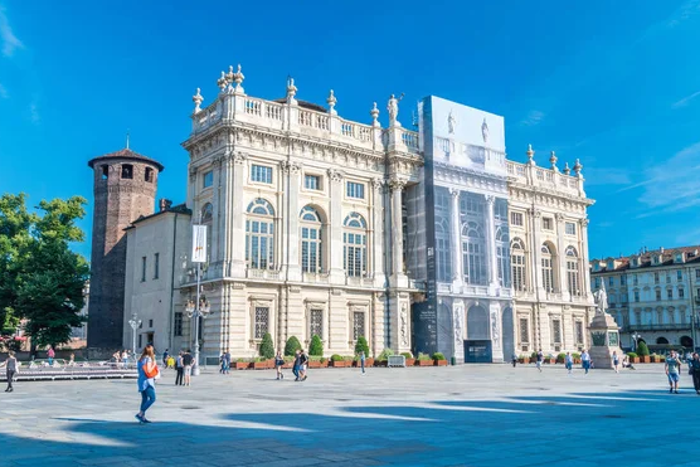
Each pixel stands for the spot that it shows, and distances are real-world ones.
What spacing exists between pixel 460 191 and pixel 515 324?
14496 mm

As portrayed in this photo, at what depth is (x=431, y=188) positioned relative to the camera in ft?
183

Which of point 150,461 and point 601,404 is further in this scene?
point 601,404

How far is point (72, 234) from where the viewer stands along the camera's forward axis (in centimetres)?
5602

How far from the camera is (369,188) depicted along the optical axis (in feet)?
179

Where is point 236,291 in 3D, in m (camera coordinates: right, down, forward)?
(-7.50, 3.81, 45.83)

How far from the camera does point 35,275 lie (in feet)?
167

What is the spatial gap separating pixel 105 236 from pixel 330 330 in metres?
25.5

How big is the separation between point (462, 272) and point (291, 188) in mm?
16851

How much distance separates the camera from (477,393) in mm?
24728

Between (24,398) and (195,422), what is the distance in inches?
367

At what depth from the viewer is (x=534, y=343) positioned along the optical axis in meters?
65.6

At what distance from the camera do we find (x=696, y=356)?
83.2 ft

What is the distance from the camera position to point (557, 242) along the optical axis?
228 ft

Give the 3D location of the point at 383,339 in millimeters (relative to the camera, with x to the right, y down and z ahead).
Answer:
(2507, 7954, 52599)

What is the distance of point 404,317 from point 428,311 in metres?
2.45

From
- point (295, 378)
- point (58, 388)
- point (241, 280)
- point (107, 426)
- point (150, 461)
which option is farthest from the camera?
point (241, 280)

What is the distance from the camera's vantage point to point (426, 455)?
37.0 feet

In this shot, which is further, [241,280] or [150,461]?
[241,280]

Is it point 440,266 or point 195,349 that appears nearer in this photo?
point 195,349

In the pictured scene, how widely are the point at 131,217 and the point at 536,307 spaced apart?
38.5 metres

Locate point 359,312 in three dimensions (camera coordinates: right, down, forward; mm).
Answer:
(702, 5922, 52174)

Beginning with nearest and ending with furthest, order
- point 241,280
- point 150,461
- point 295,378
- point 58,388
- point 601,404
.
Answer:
1. point 150,461
2. point 601,404
3. point 58,388
4. point 295,378
5. point 241,280
